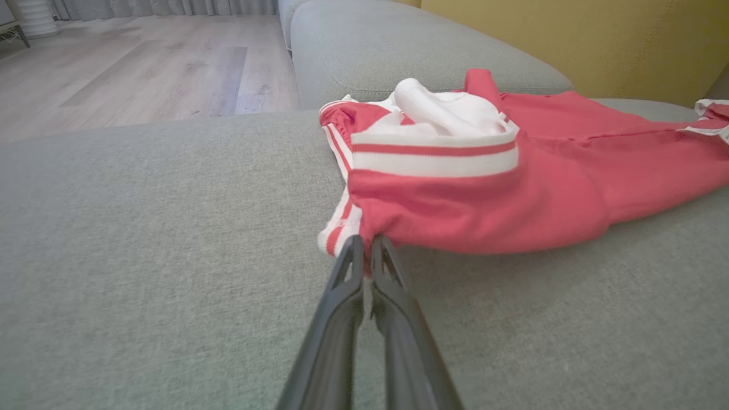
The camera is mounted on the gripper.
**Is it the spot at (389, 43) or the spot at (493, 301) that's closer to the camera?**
The spot at (493, 301)

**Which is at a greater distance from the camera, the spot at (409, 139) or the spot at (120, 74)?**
The spot at (120, 74)

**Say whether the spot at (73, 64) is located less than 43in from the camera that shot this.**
No

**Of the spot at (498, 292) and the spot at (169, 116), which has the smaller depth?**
The spot at (498, 292)

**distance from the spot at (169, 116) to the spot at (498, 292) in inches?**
52.8in

